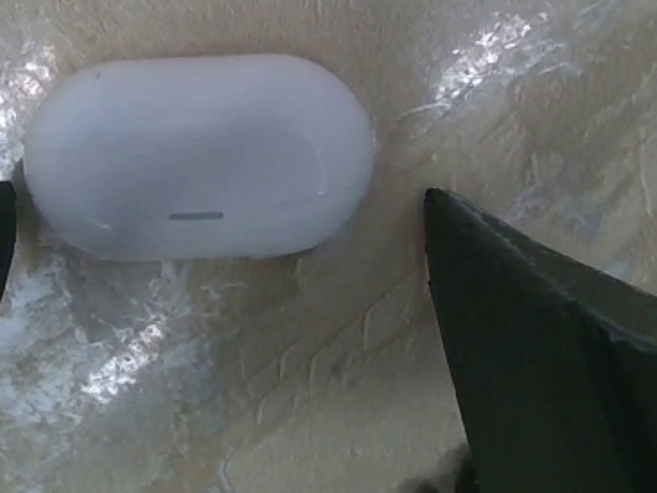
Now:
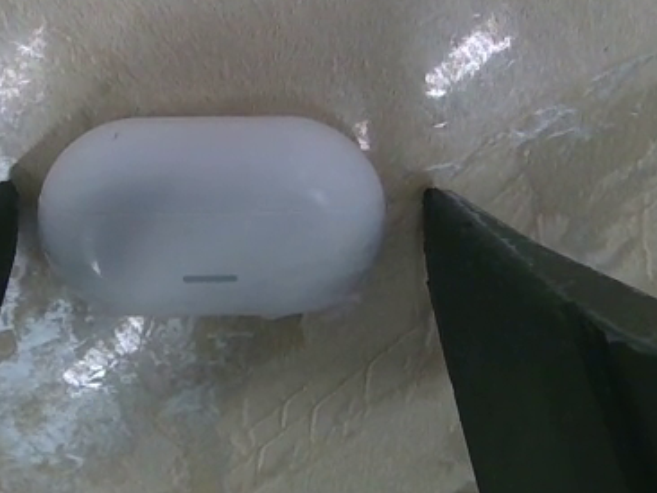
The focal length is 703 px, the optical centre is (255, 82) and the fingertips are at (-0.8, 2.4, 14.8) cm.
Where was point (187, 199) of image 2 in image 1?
[172, 138]
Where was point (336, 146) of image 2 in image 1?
[323, 82]
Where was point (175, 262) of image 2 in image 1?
[161, 201]
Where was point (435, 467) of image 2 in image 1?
[437, 416]
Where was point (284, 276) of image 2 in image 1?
[273, 212]
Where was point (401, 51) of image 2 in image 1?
out of view
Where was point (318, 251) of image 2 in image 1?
[307, 185]
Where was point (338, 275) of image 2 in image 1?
[329, 208]
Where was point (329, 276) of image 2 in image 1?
[319, 211]
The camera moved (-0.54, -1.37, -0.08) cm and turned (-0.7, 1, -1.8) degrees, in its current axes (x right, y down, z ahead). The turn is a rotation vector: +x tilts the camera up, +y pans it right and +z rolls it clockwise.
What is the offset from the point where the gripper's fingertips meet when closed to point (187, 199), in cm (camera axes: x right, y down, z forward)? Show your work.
In image 1: (172, 138)
Lens distortion: small
Corrected for the turn = (172, 138) rotated by (0.7, -1, 1.8) degrees = (158, 127)
Shift in y = 127 − 199 = -72 px
Pixels from centre = 127 − 82 = 45 px
Depth = (focal length × move down − pixels from centre × move ahead) ÷ shift = (703 × (-1.37) − 45 × (-0.08)) ÷ (-72) = (-963.11 − (-3.6)) ÷ (-72) = -959.51 ÷ (-72) = 13.3 cm
Right of the camera = (x − centre x) × depth ÷ focal length = (187 − 255) × 13.3 ÷ 703 = -1.3 cm
Down from the camera = (y − centre y) × depth ÷ focal length = (199 − 82) × 13.3 ÷ 703 = 2.2 cm
Offset = (right, down, depth) − fingertips = (-1.3, 2.2, 13.3) − (-0.8, 2.4, 14.8) = (-0.5, -0.2, -1.5) cm
Between the fingers? maybe
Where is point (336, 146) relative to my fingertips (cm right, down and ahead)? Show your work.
In image 1: (323, 82)
Lens distortion: small
Corrected for the turn = (323, 82) rotated by (0.7, -1, 1.8) degrees = (311, 75)
Shift in y = 75 − 146 = -71 px
Pixels from centre = 75 − 82 = -7 px
Depth = (focal length × move down − pixels from centre × move ahead) ÷ shift = (703 × (-1.37) − (-7) × (-0.08)) ÷ (-71) = (-963.11 − 0.56) ÷ (-71) = -963.67 ÷ (-71) = 13.6 cm
Right of the camera = (x − centre x) × depth ÷ focal length = (336 − 255) × 13.6 ÷ 703 = 1.6 cm
Down from the camera = (y − centre y) × depth ÷ focal length = (146 − 82) × 13.6 ÷ 703 = 1.2 cm
Offset = (right, down, depth) − fingertips = (1.6, 1.2, 13.6) − (-0.8, 2.4, 14.8) = (2.4, -1.2, -1.2) cm
Between the fingers? maybe
